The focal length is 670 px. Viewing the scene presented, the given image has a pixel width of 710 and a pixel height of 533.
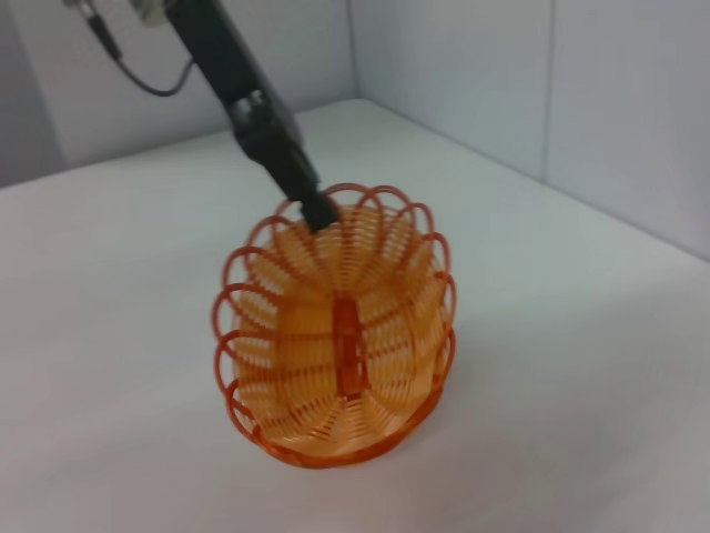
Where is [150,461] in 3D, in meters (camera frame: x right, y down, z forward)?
(-0.131, 0.119, 0.419)

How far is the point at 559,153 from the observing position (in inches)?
25.12

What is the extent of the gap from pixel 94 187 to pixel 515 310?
0.56 m

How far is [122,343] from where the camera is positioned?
0.53m

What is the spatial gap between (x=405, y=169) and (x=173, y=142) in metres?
0.36

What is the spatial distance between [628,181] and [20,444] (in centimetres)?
50.2

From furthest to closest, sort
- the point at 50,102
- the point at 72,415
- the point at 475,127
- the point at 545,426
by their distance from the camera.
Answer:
1. the point at 50,102
2. the point at 475,127
3. the point at 72,415
4. the point at 545,426

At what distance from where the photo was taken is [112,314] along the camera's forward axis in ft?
1.87

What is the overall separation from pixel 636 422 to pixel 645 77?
0.27 m

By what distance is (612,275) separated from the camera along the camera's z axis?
529 millimetres

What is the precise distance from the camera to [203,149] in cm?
90.6

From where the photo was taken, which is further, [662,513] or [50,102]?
[50,102]

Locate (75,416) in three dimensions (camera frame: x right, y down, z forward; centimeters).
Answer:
(-19.5, 10.2, 46.2)

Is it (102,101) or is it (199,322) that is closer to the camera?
(199,322)

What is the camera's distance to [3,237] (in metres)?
0.73

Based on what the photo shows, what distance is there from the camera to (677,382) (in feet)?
1.39

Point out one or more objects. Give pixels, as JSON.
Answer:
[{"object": "basket", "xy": [338, 334]}]

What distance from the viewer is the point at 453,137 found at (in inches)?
31.94
